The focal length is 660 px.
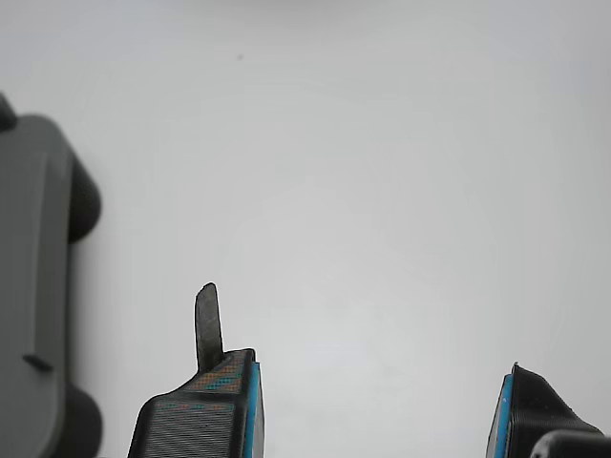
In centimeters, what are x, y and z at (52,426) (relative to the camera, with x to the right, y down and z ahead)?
(-10.2, 7.0, 22.5)

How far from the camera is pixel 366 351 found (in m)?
0.285

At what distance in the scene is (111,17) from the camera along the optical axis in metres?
0.388

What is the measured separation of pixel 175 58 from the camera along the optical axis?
1.199 feet

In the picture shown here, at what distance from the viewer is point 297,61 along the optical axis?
0.357m

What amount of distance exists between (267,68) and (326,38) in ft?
0.128

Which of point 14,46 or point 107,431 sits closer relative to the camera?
point 107,431

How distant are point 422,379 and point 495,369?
3.4 cm

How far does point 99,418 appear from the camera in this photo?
10.96 inches

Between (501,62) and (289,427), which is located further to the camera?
(501,62)

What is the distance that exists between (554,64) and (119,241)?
26.1 centimetres

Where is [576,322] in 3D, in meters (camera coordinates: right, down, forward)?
(0.121, 0.037, 0.283)

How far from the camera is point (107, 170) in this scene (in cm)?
33.6

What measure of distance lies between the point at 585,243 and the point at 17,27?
15.39 inches

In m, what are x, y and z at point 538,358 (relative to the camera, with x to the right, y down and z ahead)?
(0.100, 0.051, 0.277)

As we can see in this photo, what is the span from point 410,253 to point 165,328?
11.8 cm

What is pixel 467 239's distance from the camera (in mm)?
305

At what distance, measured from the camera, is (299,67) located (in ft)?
1.165

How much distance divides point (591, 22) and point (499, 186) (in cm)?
15.0

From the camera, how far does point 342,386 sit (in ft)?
0.917
